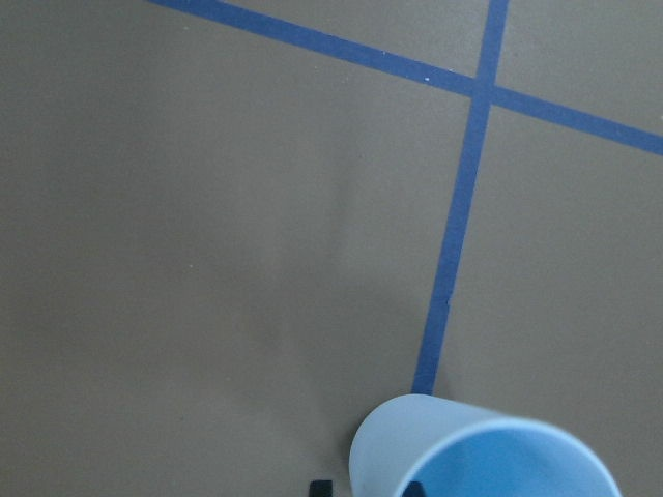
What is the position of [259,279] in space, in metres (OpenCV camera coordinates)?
(-0.032, 0.013, 0.211)

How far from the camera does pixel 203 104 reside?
0.213 m

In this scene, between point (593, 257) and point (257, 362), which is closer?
point (257, 362)

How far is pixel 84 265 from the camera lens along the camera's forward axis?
0.659ft

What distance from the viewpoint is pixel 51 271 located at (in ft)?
0.652

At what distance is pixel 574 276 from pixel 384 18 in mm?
154

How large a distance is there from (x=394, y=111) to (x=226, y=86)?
0.077 m

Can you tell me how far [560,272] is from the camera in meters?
0.232

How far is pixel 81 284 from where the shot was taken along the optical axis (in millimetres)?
200

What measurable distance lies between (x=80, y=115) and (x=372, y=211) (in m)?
0.133

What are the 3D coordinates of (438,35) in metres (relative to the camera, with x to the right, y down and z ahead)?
(0.052, -0.104, 0.231)

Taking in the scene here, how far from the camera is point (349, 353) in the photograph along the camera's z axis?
214 mm

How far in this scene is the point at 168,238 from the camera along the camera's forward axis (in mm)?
207

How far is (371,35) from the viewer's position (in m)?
0.226

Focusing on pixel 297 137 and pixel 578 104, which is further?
pixel 578 104

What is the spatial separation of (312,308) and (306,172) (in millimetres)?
61

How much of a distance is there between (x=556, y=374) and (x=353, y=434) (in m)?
0.101

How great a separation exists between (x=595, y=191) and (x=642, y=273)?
4.8cm

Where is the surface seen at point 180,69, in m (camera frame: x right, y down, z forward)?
(-0.067, -0.080, 0.212)

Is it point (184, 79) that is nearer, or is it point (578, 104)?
point (184, 79)

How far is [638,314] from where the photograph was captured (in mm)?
236
